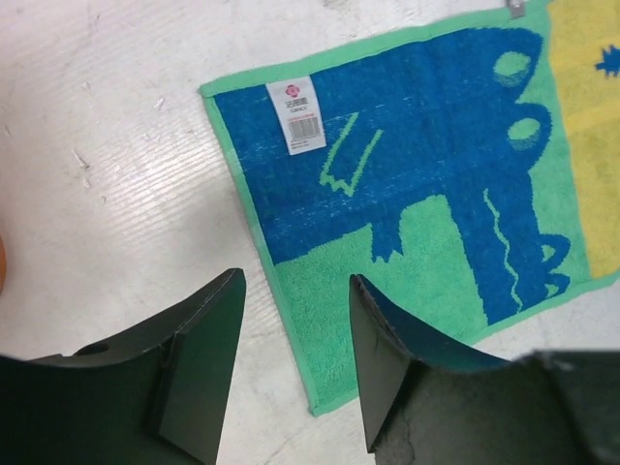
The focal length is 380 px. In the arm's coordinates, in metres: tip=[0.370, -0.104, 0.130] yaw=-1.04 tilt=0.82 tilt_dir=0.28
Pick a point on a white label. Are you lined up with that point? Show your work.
White label: pixel (302, 116)
Spot straight below the gripper: (259, 244)
Gap right in the image ≈ 0.029 m
Gap up in the image ≈ 0.087 m
Image right, in the arm's axes = (cos(yaw), sin(yaw)) = (cos(-1.04), sin(-1.04)) = (0.506, -0.862)
Image up, in the arm's axes = (-sin(yaw), cos(yaw)) = (0.862, 0.506)
Move = gap right × image right + gap up × image up = 0.029 × (0.506, -0.862) + 0.087 × (0.862, 0.506) = (0.090, 0.019) m
New position = tip + move = (0.370, -0.104) + (0.090, 0.019) = (0.460, -0.085) m
Distance to move = √(0.090² + 0.019²) = 0.092 m
Lined up (within 0.02 m)? 0.092 ≥ 0.02, so no
